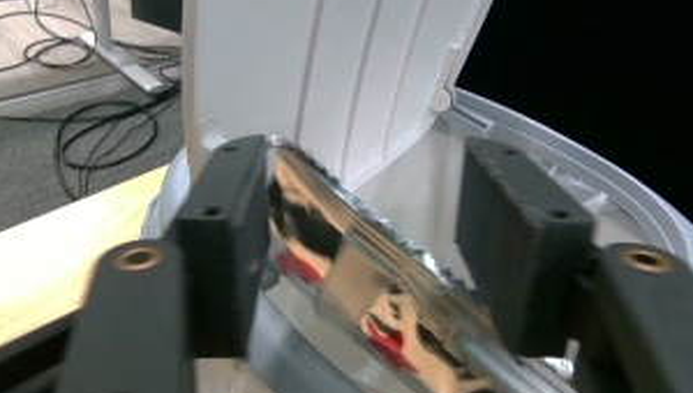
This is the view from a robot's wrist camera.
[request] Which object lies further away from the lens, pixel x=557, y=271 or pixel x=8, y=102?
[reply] pixel x=8, y=102
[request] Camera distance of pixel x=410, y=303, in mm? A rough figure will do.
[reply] 100 millimetres
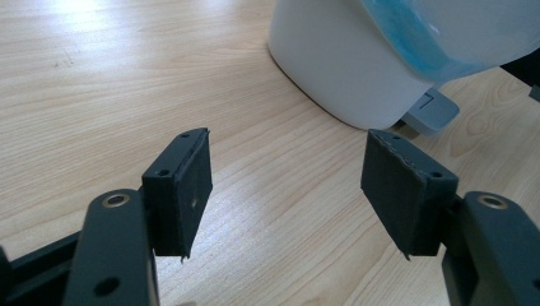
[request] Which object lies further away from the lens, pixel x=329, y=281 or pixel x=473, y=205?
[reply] pixel x=329, y=281
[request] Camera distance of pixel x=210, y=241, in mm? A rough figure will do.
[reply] 174 millimetres
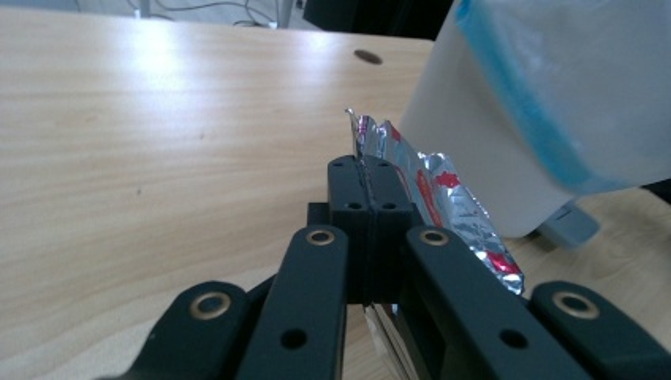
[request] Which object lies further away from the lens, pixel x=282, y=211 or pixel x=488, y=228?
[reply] pixel x=282, y=211
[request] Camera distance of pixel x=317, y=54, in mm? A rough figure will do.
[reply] 491 millimetres
